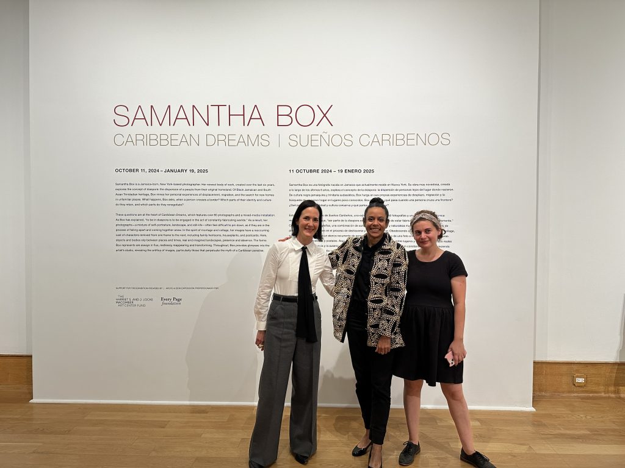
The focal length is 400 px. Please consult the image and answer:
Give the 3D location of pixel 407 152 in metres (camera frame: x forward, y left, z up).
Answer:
(3.48, -0.83, 0.71)

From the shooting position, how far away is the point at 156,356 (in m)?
3.56

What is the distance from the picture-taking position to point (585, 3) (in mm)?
3633

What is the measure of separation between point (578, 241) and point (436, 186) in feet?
4.89

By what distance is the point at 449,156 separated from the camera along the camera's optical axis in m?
3.46

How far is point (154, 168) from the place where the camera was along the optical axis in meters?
3.54

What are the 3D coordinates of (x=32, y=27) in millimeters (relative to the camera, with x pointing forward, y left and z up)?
(3537, 2485, 1830)

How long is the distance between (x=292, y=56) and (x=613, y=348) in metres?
3.95

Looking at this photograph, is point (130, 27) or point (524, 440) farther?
point (130, 27)

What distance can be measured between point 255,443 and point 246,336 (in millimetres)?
1084

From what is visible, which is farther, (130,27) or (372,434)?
(130,27)

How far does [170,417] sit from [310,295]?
5.84 ft

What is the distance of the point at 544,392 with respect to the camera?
3.72 m

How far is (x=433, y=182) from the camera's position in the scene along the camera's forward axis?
3.47 metres

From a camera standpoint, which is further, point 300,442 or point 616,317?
point 616,317

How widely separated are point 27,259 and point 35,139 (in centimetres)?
116

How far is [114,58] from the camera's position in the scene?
11.6ft

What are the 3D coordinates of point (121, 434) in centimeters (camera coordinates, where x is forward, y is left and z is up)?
(301, 144, -152)

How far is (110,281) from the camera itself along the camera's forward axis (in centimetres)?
357

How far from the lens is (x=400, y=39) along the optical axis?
344 cm

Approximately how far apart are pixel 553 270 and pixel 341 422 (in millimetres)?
2384
